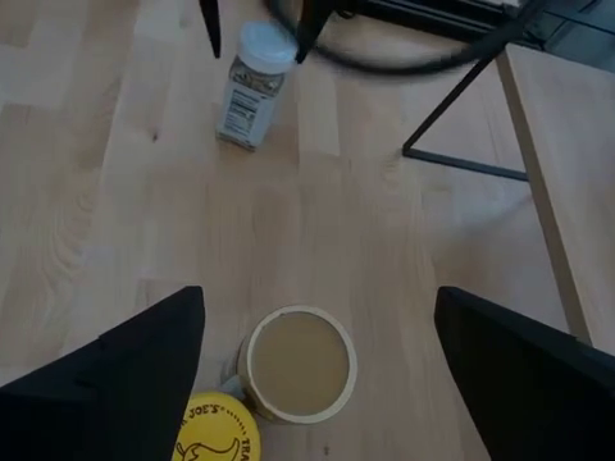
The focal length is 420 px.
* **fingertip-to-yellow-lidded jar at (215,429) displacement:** left by 4 centimetres, then down by 9 centimetres, then forward by 5 centimetres
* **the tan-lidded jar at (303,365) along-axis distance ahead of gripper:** 8 centimetres
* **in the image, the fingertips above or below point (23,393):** above
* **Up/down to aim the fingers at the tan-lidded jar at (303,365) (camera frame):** down
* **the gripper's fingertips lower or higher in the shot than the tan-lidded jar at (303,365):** higher
